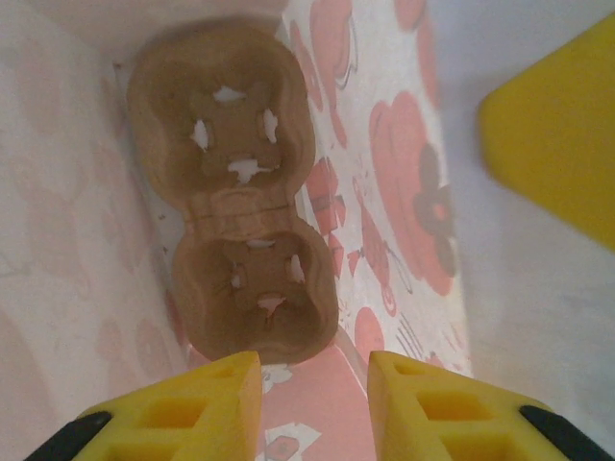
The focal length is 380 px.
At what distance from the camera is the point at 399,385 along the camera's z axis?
0.237 feet

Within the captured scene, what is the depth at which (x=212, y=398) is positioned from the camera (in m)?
0.07

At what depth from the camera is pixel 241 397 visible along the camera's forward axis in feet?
0.24

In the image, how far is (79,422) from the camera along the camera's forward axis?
0.06 meters

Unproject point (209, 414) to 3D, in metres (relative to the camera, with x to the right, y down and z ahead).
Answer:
(-0.017, 0.031, 0.064)

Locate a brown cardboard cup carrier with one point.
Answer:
(235, 192)

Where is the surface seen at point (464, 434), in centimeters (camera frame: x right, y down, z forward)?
(2.4, 3.1, 5.7)

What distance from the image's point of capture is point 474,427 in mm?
58

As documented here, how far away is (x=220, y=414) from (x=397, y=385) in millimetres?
33

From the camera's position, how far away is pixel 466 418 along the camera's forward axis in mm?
71

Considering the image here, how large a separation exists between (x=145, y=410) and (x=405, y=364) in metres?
0.05

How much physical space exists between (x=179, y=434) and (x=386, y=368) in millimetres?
42

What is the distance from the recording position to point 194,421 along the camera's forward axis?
0.235 ft

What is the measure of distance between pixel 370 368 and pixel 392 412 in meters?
0.02

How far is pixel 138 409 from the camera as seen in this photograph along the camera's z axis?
0.214ft
